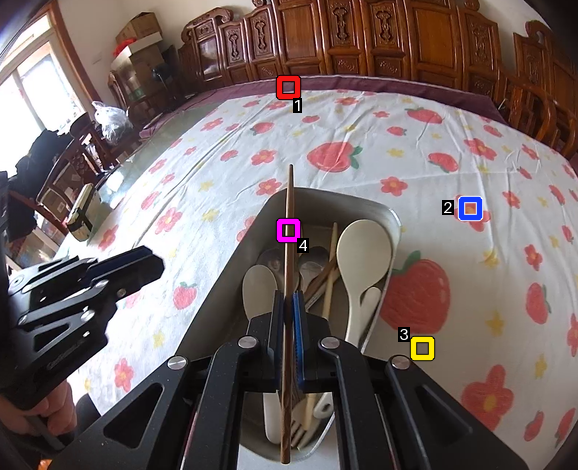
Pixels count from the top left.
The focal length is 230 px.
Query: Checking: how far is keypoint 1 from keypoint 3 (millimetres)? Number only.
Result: 1113
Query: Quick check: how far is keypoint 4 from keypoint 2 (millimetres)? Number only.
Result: 235
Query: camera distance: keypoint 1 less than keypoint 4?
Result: No.
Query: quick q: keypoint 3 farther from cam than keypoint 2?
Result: No.
